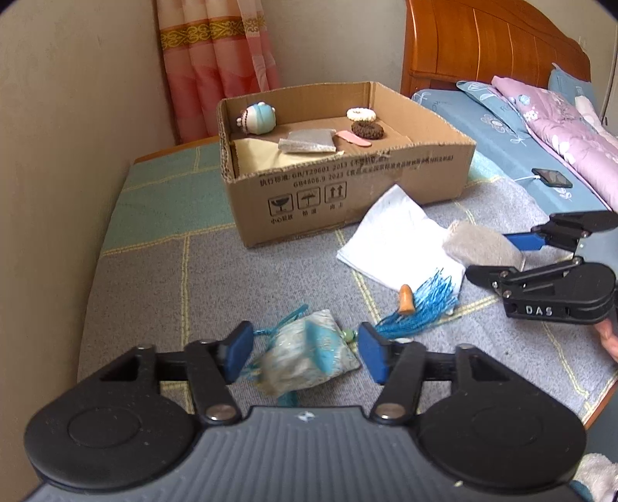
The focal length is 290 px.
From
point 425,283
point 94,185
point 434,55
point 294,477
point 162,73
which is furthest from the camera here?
point 434,55

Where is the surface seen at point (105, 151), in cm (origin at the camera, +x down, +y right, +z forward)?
(-15.4, -28.5, 31.6)

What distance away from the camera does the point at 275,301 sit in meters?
0.225

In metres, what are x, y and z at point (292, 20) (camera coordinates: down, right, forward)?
(-0.953, -0.050, 0.852)

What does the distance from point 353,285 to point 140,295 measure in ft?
0.620

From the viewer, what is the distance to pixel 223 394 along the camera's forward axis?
66mm

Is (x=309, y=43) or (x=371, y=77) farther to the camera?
(x=371, y=77)

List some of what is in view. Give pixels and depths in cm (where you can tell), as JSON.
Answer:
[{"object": "blue-and-white brocade pouch", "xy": [293, 363], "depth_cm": 16.9}, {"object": "open cardboard box", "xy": [347, 192], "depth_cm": 24.6}, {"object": "phone", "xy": [552, 178]}, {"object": "blue tassel", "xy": [420, 304], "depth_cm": 20.7}, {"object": "sachet", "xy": [475, 243], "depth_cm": 23.1}]

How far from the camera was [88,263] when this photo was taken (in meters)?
0.255

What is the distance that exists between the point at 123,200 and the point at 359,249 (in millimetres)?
312

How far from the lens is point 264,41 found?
2.371 ft

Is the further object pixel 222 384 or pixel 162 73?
pixel 162 73

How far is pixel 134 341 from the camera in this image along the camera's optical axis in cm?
20.1

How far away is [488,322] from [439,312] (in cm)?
5.0

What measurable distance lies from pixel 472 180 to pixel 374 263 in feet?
0.718

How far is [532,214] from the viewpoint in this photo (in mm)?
281

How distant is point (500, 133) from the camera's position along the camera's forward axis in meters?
0.735

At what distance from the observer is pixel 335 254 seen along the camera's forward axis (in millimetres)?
253
